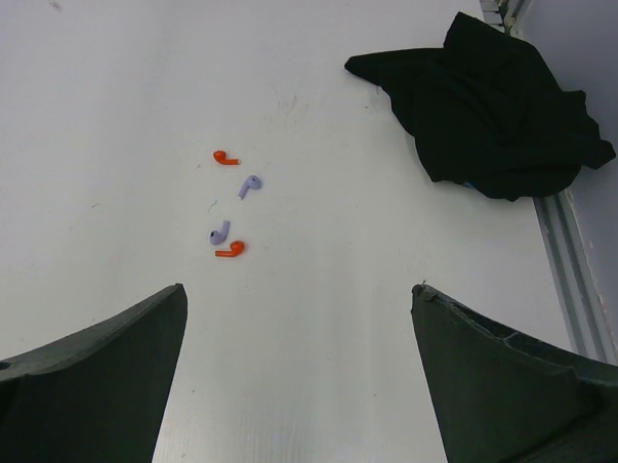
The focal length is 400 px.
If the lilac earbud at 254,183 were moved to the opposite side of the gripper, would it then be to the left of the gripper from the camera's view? no
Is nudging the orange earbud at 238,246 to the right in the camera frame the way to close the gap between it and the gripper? yes
